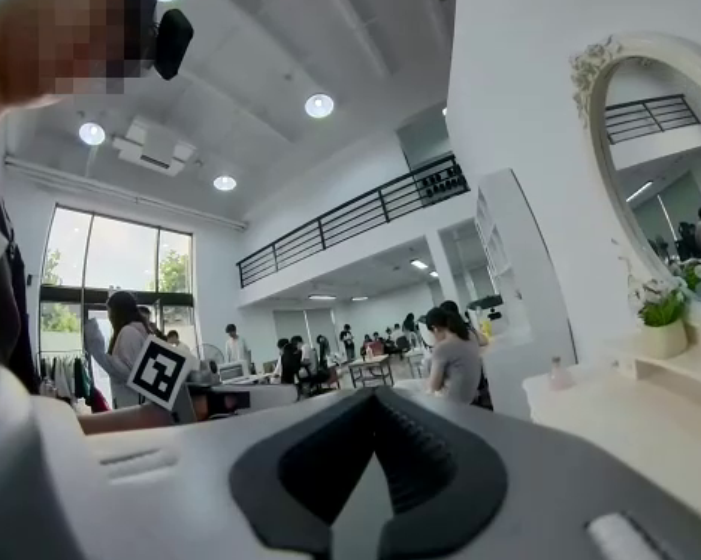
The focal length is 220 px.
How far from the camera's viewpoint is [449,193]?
12.809 feet

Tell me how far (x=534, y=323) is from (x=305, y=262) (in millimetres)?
4598

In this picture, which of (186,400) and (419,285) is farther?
(419,285)

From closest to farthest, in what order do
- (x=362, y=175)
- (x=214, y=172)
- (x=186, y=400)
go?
(x=186, y=400) → (x=362, y=175) → (x=214, y=172)

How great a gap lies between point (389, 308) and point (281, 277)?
3204 mm

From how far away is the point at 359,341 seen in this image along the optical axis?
6.956m

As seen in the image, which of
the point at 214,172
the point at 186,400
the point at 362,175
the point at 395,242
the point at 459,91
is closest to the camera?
the point at 186,400

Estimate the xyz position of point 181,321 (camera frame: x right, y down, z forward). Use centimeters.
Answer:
(-433.3, 106.9, 510.1)

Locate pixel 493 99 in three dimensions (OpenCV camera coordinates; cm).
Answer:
(82.8, -108.7, 95.5)

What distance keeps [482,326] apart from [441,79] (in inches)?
206.10

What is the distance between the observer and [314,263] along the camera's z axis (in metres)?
4.990

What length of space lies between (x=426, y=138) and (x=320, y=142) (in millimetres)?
2627

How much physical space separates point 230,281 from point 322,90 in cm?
548.1

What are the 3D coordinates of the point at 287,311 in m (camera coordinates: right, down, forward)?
(-2.055, 1.023, 7.262)

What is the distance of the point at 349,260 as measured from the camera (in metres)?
4.534

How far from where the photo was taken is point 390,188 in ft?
14.285

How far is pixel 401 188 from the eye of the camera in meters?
4.212

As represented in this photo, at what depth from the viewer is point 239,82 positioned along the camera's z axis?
345.5 cm

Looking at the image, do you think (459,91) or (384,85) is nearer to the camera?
(459,91)

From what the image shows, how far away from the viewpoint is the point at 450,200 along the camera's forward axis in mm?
3565

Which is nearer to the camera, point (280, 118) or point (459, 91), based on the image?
point (459, 91)

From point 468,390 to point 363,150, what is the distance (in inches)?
203.79

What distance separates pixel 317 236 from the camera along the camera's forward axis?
202.42 inches
